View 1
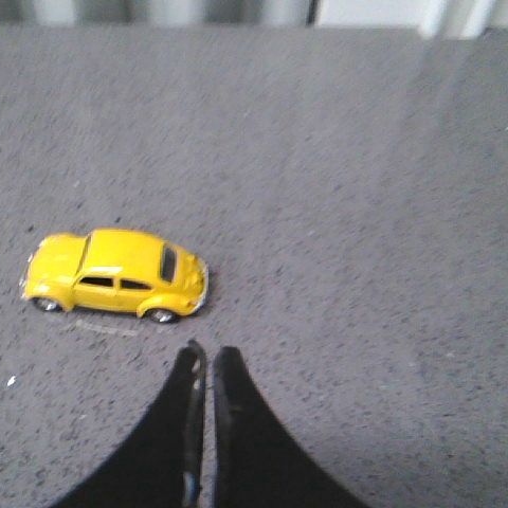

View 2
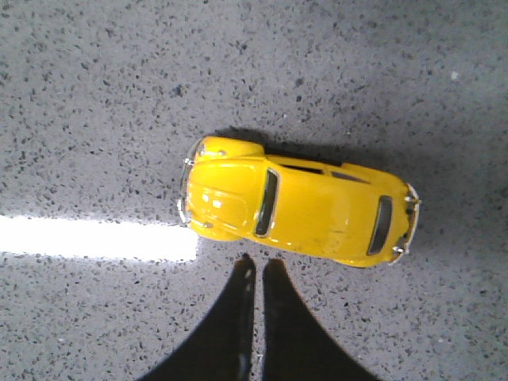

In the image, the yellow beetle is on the right.
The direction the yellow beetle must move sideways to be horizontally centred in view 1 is right.
